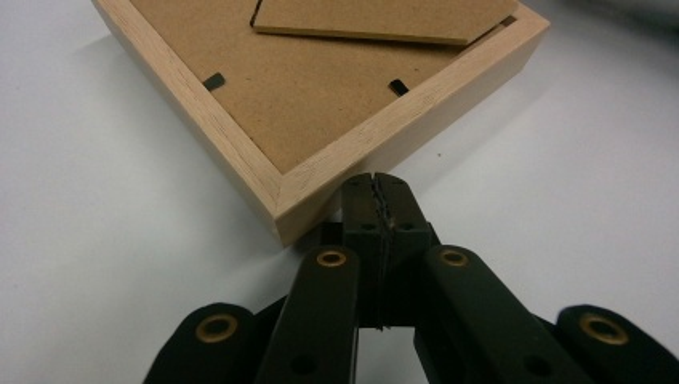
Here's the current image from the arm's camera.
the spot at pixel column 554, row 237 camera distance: 118 millimeters.
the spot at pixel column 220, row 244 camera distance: 112 millimeters.
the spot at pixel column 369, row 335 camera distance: 101 millimeters.
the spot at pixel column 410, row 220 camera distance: 75 millimeters.
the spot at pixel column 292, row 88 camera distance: 110 millimeters.
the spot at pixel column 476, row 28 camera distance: 121 millimeters.
